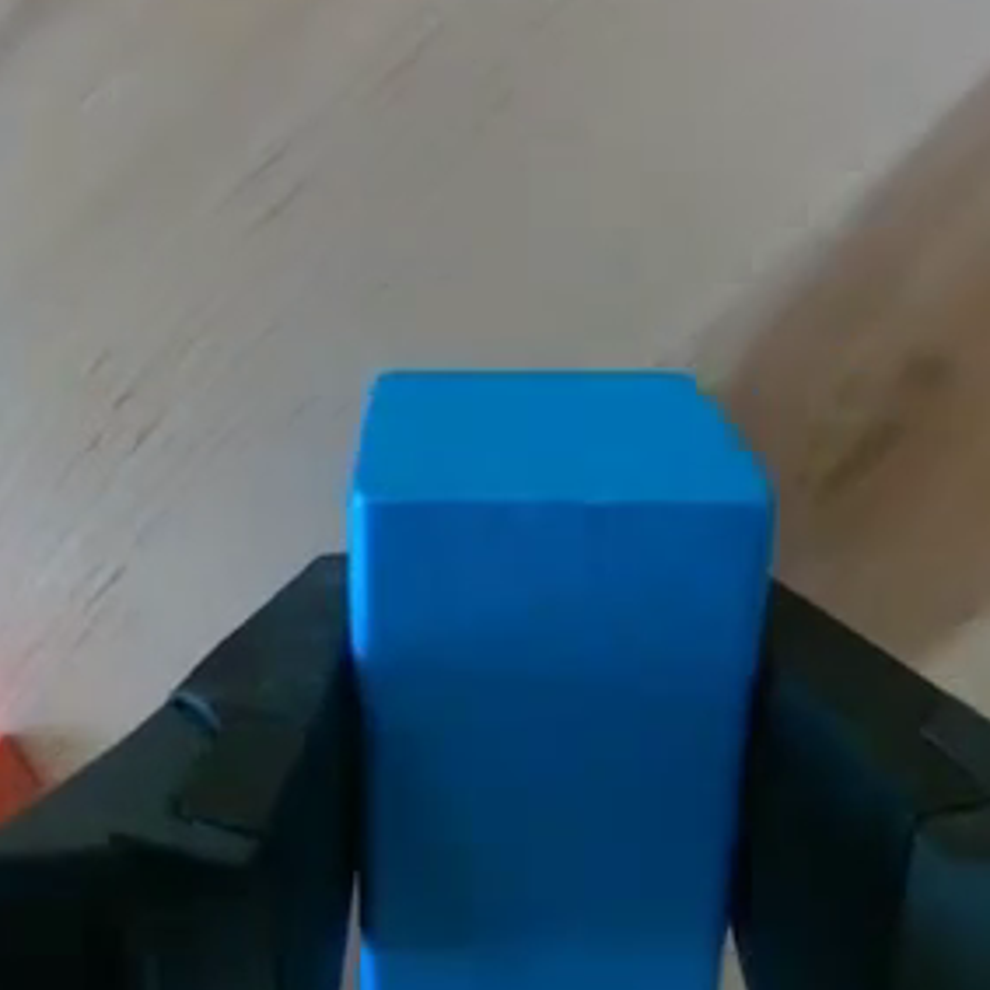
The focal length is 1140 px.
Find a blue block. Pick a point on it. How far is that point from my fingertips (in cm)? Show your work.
Where the fingertips would meet: pixel (529, 618), depth ≈ 11.0 cm
Blue block: pixel (557, 638), depth ≈ 7.9 cm
Ahead = object depth - fingertip depth = 7.9 - 11.0 = -3.1 cm
Right of the fingertips ≈ -0.1 cm
Down from the fingertips ≈ -0.4 cm
Distance = sqrt(ahead^2 + right^2 + down^2) = sqrt((-3.1)^2 + (-0.1)^2 + (-0.4)^2) = 3.1 cm
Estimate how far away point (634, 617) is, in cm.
7.8
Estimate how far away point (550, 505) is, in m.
0.076
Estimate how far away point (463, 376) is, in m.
0.103
